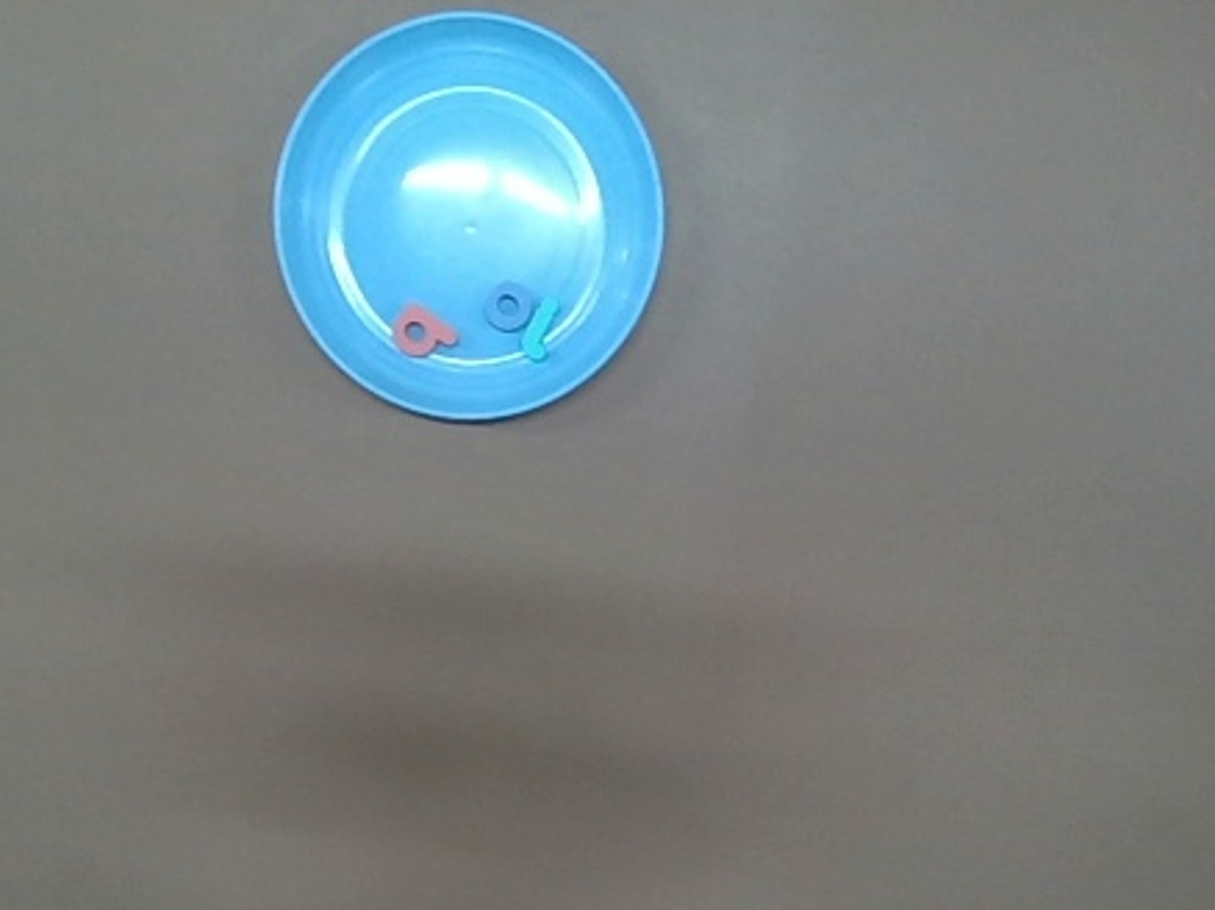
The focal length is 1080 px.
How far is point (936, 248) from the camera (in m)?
0.559
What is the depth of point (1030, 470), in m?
0.584
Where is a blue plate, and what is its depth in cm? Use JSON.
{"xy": [467, 162], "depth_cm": 55.3}
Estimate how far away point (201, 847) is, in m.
0.653
